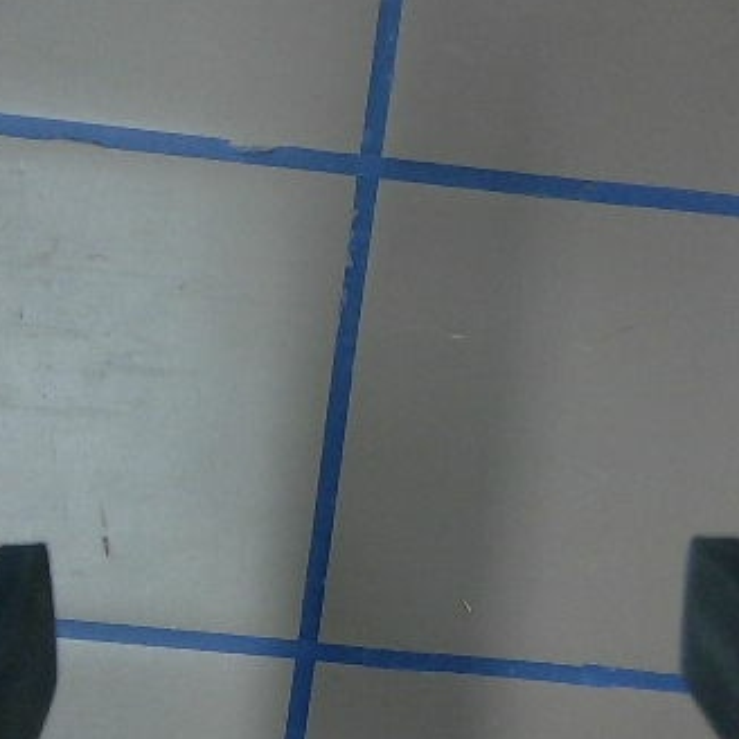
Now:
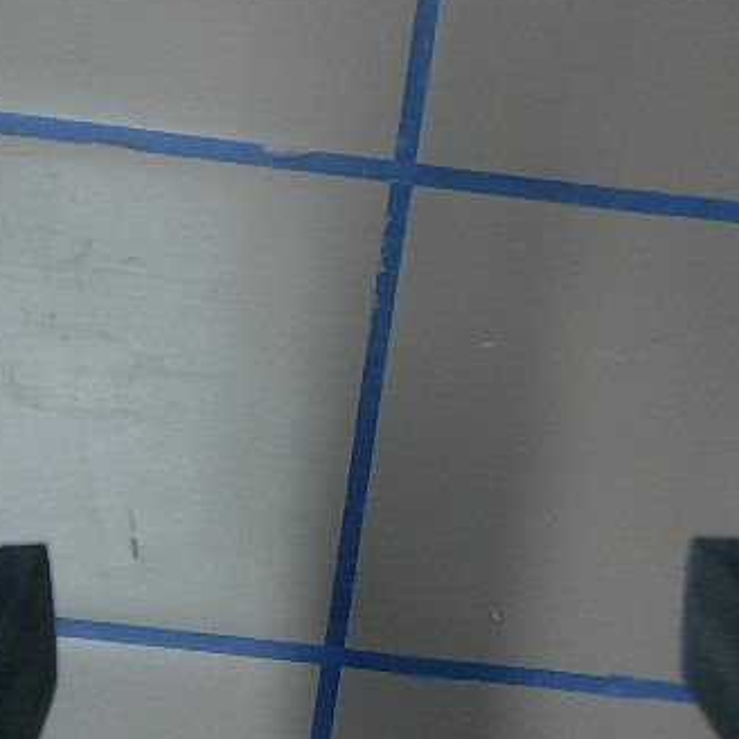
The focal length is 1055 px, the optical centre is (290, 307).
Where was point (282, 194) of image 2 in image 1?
[249, 189]
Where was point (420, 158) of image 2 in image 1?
[386, 152]
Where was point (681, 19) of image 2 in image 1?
[643, 10]
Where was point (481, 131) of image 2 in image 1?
[446, 124]
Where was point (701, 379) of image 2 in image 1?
[669, 369]
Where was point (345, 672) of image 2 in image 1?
[320, 666]
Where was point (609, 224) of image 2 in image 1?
[575, 215]
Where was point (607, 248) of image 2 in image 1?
[573, 240]
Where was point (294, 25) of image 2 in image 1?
[258, 20]
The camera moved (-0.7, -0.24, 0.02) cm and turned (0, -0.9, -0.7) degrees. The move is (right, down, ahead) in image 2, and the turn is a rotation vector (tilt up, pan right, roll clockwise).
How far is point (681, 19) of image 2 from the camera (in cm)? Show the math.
Match in image 1: (643, 10)
Lens distortion: small
Corrected for the turn = (643, 10) rotated by (0, 0.9, 0.7) degrees = (665, 13)
Disparity in x = 665 - 681 = -16 px
Pixels from centre = 665 - 290 = 375 px
Depth = (focal length * move right - pixels from centre * move ahead) / disparity = (1055 * (-0.7) - 375 * 0.02) / (-16) = (-738.5 - 7.5) / (-16) = -746 / (-16) = 46.6 cm
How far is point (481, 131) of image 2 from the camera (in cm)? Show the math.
Match in image 1: (446, 124)
Lens distortion: small
Corrected for the turn = (446, 124) rotated by (0, 0.9, 0.7) degrees = (465, 126)
Disparity in x = 465 - 481 = -16 px
Pixels from centre = 465 - 290 = 175 px
Depth = (focal length * move right - pixels from centre * move ahead) / disparity = (1055 * (-0.7) - 175 * 0.02) / (-16) = (-738.5 - 3.5) / (-16) = -742 / (-16) = 46.4 cm
